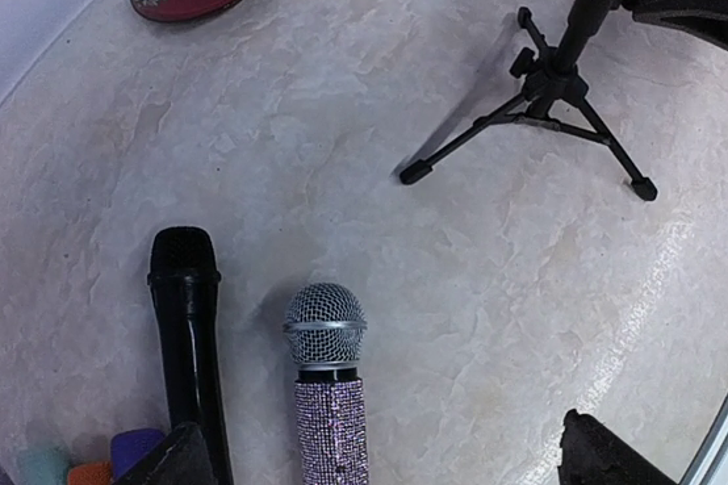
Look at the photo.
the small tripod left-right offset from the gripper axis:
Right by 109 mm.
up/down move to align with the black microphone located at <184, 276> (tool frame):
Down by 63 mm.
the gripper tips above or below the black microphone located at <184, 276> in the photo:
Below.
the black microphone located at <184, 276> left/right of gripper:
Left.
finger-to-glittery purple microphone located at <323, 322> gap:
161 mm.
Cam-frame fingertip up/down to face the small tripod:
Up.
